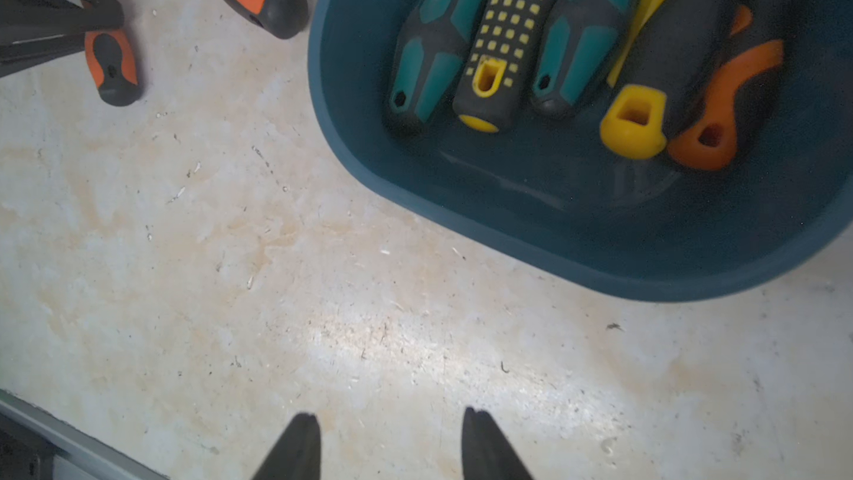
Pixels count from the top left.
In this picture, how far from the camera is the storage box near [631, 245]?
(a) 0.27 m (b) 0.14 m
(b) 0.14 m
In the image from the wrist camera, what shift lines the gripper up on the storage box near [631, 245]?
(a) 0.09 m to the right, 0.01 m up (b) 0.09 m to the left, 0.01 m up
(a) 0.09 m to the right, 0.01 m up
